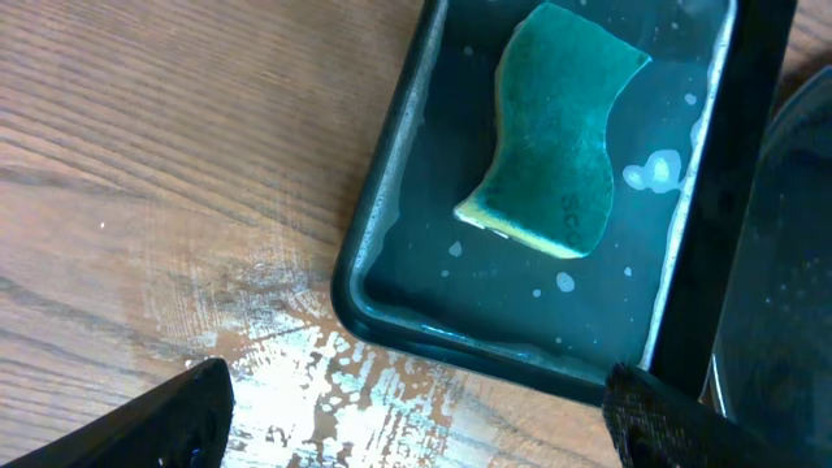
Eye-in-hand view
Question: how far forward along the approach axis is the green sponge relative to the finger tips
Roughly is fine.
Answer: ~0.12 m.

Question: If the end effector travels 0.2 m straight along where it's pointed, does it stop short of the small rectangular tray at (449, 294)? True or false?
Answer: False.

Question: How should I move, left or right, to get my gripper in line with the green sponge?
Answer: Right.

Question: Operator check: the small rectangular tray left or right of TCP?
Answer: Right.

